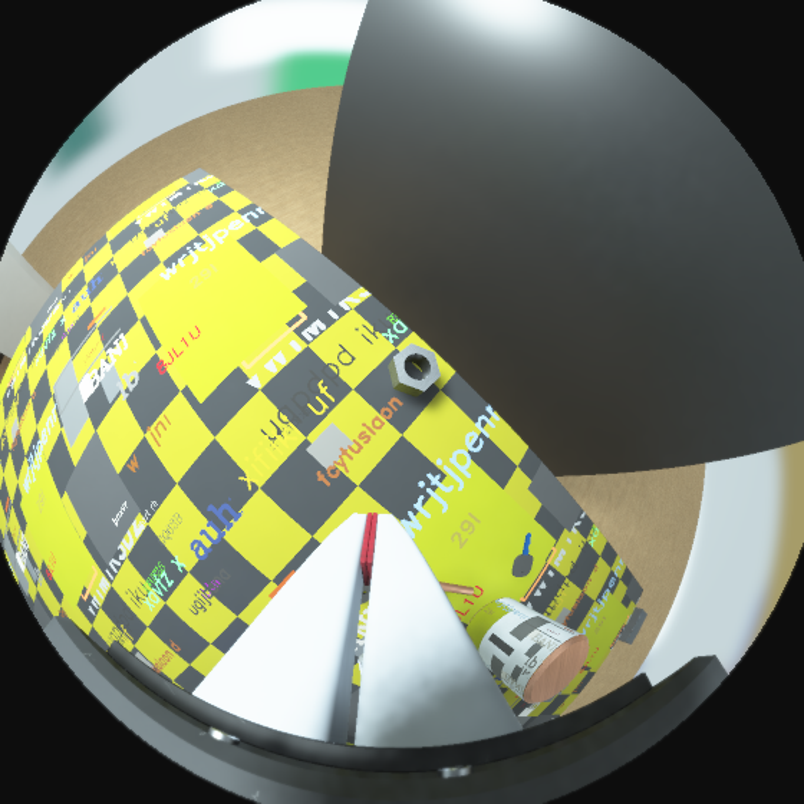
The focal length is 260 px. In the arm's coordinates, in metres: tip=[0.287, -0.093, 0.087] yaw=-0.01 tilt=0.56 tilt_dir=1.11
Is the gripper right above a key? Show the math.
Key: pixel (523, 560)
Where the gripper would land: (348, 492)
Error right in the image ≈ 0.177 m
Error up in the image ≈ -0.087 m
Image right, in the arm's axes = (cos(yaw), sin(yaw)) = (cos(-0.01), sin(-0.01)) = (1.000, -0.010)
Image up, in the arm's axes = (-sin(yaw), cos(yaw)) = (0.010, 1.000)
Move = error right · image right + error up · image up = 0.177 · (1.000, -0.010) + (-0.087) · (0.010, 1.000) = (0.176, -0.089) m
New position = tip + move = (0.287, -0.093) + (0.176, -0.089) = (0.463, -0.182) m
Length of the move = √(0.176² + (-0.089)²) = 0.197 m
Lined up (within 0.02 m)? 0.197 ≥ 0.02, so no
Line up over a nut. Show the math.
Nut: pixel (422, 362)
Where the gripper would land: (348, 492)
Error right in the image ≈ 0.062 m
Error up in the image ≈ 0.114 m
Image right, in the arm's axes = (cos(yaw), sin(yaw)) = (cos(-0.01), sin(-0.01)) = (1.000, -0.010)
Image up, in the arm's axes = (-sin(yaw), cos(yaw)) = (0.010, 1.000)
Move = error right · image right + error up · image up = 0.062 · (1.000, -0.010) + 0.114 · (0.010, 1.000) = (0.063, 0.113) m
New position = tip + move = (0.287, -0.093) + (0.063, 0.113) = (0.350, 0.020) m
Length of the move = √(0.063² + 0.113²) = 0.129 m
Lined up to begin with (within 0.02 m)? 0.129 ≥ 0.02, so no
